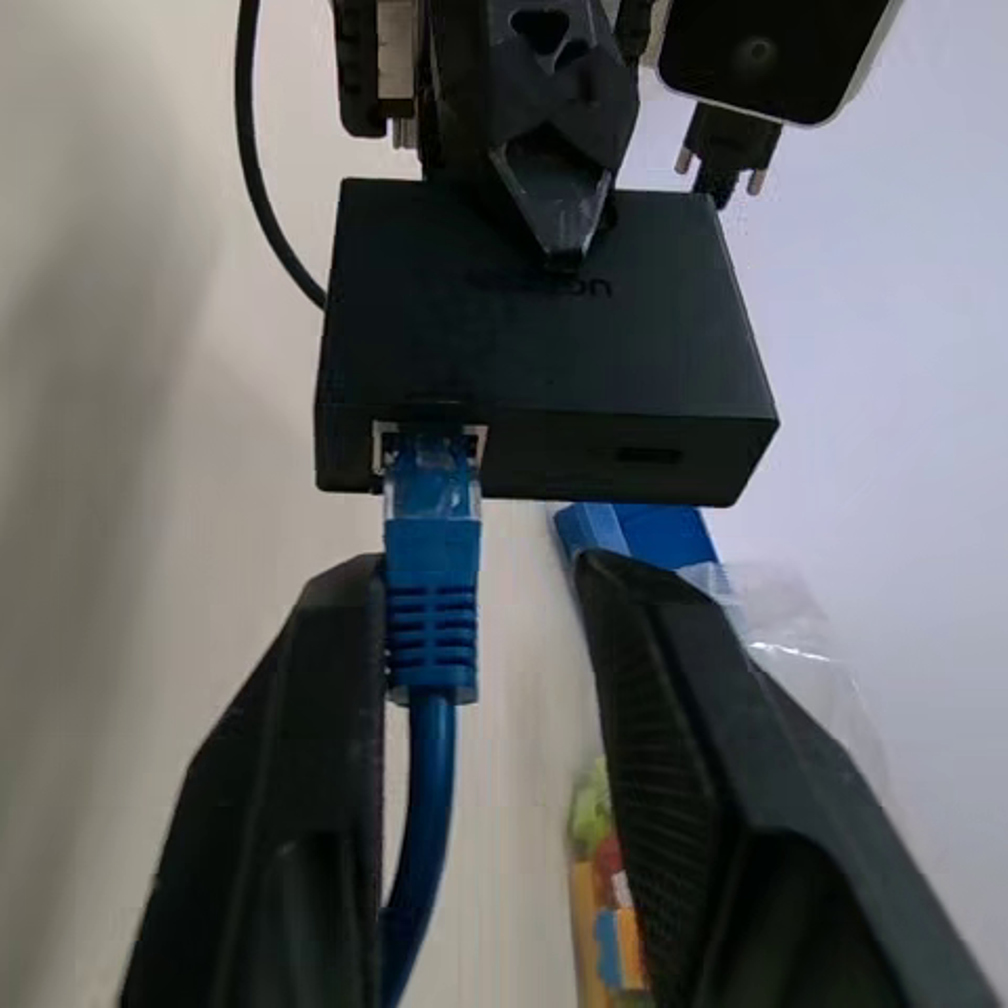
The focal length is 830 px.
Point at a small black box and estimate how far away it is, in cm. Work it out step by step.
Location: (610, 379)
Edge pixels: (325, 334), (757, 351)
Apparent size = √((757 − 325)² + (351 − 334)²) = 432 px
Actual size ≈ 5.8 cm
Distance = focal length × actual size ÷ apparent size = 830 × 5.8 ÷ 432 = 11.1 cm
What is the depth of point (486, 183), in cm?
11.9
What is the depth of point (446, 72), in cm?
12.1
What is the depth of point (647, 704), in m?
0.07
